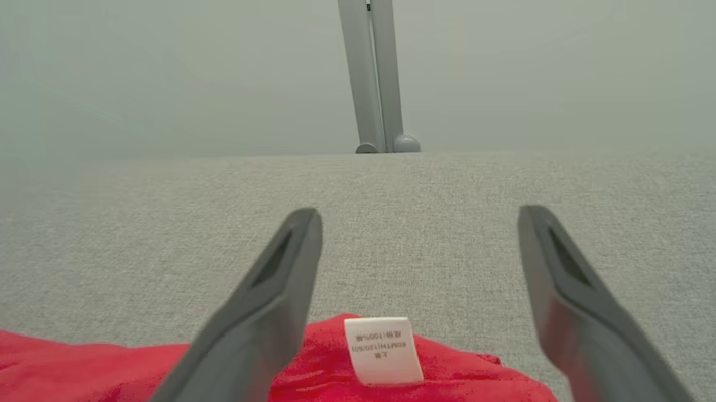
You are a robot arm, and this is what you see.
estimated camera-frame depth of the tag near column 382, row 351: 19.5 centimetres
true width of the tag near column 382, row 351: 2.7 centimetres
